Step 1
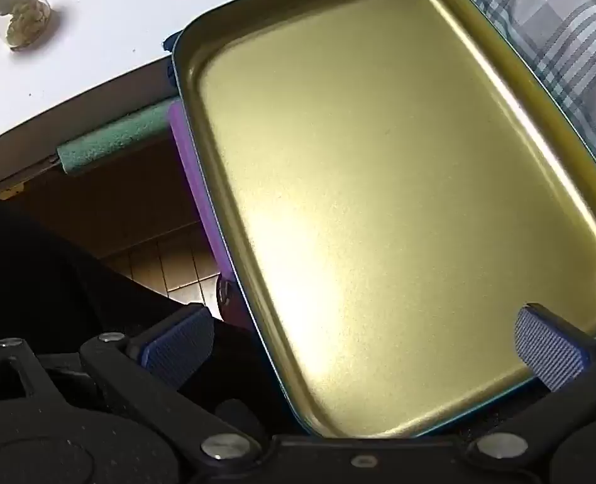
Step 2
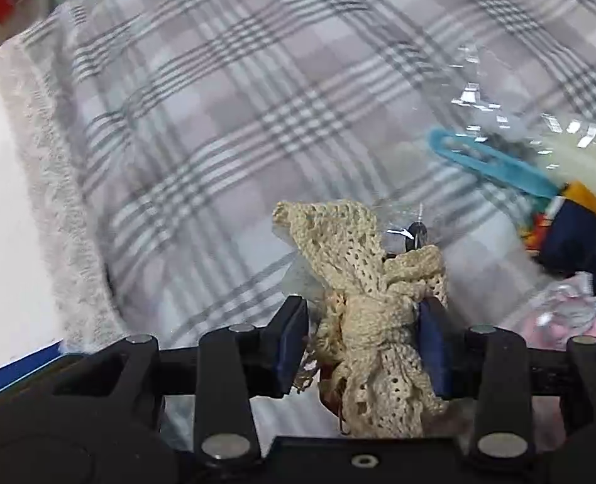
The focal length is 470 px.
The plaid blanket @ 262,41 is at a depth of 31.7 cm.
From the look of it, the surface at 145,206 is 28.2 cm from the camera.
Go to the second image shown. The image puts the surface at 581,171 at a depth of 23.0 cm.
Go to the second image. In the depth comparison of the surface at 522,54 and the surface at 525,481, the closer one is the surface at 525,481.
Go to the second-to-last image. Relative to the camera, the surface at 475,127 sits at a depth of 27.0 cm.
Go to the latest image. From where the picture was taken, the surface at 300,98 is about 29.1 cm away.
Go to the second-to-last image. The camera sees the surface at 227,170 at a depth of 28.9 cm.
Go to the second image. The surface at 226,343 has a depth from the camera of 9.9 cm.
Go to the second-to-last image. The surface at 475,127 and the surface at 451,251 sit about 8.3 cm from each other.
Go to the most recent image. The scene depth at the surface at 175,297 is 25.8 cm.
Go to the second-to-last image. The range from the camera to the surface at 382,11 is 31.2 cm.
